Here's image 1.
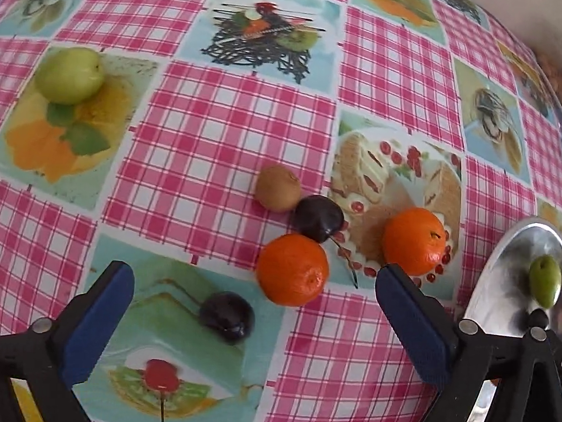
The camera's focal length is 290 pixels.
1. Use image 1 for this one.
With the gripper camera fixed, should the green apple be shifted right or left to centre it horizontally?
right
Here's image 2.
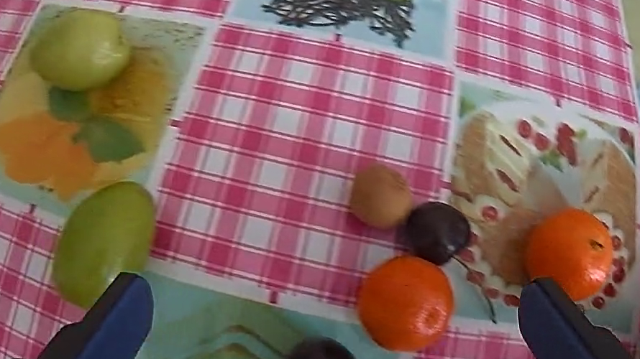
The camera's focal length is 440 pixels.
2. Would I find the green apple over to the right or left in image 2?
left
